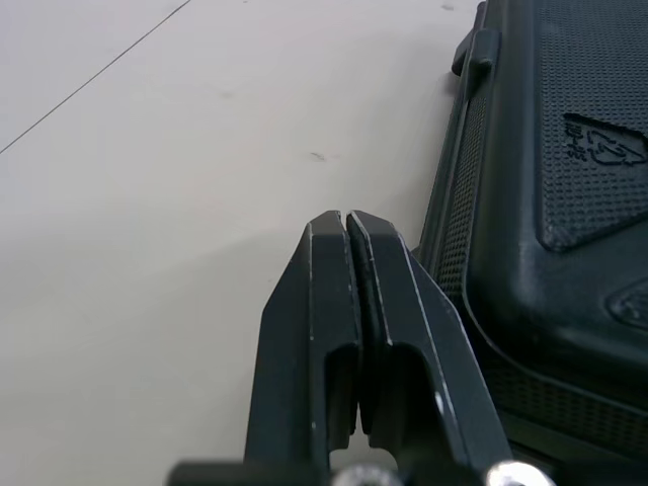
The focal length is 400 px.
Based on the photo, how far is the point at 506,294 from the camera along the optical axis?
7.1 centimetres

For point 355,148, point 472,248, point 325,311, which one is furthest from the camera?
point 355,148

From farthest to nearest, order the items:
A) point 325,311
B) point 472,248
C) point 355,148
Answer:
point 355,148 → point 472,248 → point 325,311

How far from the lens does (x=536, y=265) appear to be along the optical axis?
0.245 ft

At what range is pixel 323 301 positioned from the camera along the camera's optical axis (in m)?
0.06

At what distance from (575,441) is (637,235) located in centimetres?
4.3

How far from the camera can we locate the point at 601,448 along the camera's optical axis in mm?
73

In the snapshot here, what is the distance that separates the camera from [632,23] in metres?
0.15

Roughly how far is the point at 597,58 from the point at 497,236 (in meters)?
0.09

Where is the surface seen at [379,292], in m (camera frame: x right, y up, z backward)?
(0.009, -0.008, -0.063)

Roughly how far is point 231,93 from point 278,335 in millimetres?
148

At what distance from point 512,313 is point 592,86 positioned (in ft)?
0.29

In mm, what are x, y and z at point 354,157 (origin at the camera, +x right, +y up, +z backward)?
(13, 33, -158)

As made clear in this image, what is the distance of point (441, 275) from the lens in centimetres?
8.7

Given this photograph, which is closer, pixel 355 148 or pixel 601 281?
pixel 601 281

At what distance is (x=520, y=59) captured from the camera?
0.13 m

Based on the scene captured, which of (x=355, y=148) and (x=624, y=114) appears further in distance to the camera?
(x=355, y=148)

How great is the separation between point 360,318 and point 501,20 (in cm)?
15.1

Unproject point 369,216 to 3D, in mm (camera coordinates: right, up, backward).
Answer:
(11, 6, -89)

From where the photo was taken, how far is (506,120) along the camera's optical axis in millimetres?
107

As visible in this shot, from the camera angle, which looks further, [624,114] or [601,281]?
[624,114]

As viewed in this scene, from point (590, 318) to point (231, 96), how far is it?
0.525 feet

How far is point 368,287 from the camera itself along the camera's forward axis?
0.07 m
